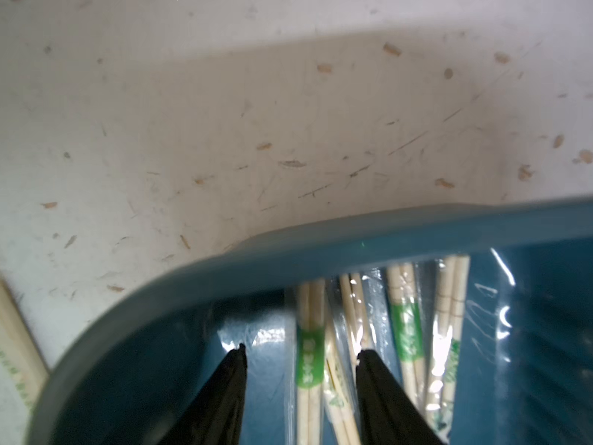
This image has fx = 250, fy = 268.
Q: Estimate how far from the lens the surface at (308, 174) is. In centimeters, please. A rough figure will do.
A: Around 10 centimeters.
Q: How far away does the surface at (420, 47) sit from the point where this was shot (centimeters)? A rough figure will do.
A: The camera is 9 centimeters from the surface at (420, 47).
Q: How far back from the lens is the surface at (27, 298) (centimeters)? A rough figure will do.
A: Roughly 11 centimeters.
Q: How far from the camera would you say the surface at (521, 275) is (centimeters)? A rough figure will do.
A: 10 centimeters or so.
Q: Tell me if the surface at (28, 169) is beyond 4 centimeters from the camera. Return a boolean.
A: true
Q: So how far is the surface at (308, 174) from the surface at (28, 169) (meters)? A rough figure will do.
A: Close to 0.11 meters.
